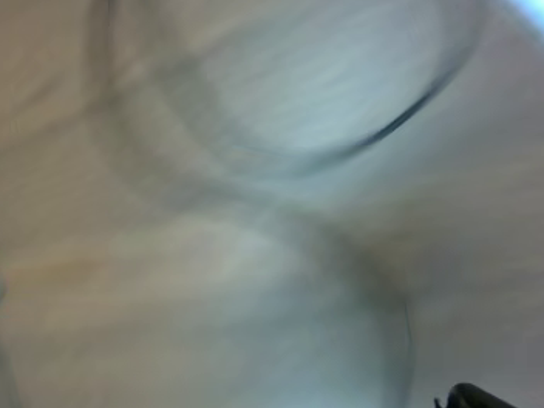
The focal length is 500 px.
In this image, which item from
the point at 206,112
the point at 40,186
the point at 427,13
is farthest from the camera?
the point at 40,186

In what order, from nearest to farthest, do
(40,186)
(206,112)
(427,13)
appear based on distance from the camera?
(427,13) < (206,112) < (40,186)

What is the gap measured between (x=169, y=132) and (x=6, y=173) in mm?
140

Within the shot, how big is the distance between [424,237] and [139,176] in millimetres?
196

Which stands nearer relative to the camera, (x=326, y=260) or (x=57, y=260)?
(x=326, y=260)

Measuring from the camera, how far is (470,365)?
12.97 inches

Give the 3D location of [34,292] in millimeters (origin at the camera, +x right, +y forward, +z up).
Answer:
(-188, 374, -70)

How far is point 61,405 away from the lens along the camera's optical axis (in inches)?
14.82

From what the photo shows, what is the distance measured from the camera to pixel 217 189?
347mm

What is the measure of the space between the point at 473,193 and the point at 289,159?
11.3cm

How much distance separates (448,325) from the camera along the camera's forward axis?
330 millimetres

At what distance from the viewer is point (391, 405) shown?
1.109 ft

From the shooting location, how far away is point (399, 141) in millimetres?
328

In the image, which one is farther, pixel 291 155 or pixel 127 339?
pixel 127 339

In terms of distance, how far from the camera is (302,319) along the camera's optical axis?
13.52 inches

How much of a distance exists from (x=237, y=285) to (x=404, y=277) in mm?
109

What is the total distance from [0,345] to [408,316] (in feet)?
1.035

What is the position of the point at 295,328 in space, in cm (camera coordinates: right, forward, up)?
(1.5, 34.5, -8.5)

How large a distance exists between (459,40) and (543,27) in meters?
0.043

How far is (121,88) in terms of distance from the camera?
353 millimetres

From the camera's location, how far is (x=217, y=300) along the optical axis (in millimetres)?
352

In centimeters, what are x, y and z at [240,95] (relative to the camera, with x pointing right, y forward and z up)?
(-2.2, 34.1, 7.3)

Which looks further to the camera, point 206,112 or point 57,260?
point 57,260
